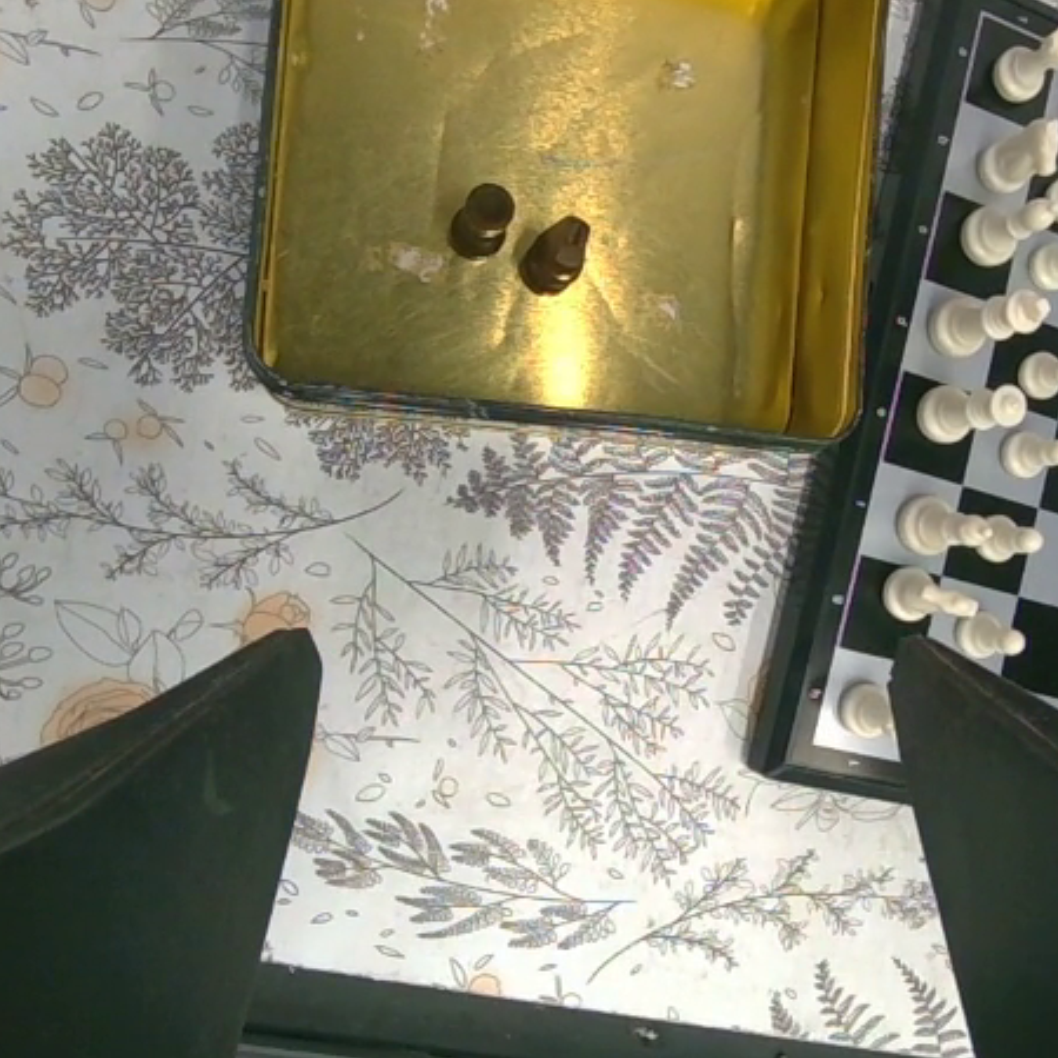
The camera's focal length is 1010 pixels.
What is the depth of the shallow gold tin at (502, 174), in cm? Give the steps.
True span ≈ 17.6 cm
Edge pixels: (271, 159), (869, 200)
Span in pixels = √((869 − 271)² + (200 − 159)²) = 599 px
Distance = focal length × true span ÷ span in pixels = 1010 × 17.6 ÷ 599 = 29.7 cm
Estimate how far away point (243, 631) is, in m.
0.298
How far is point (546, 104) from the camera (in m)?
0.315
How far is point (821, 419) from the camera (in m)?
0.306
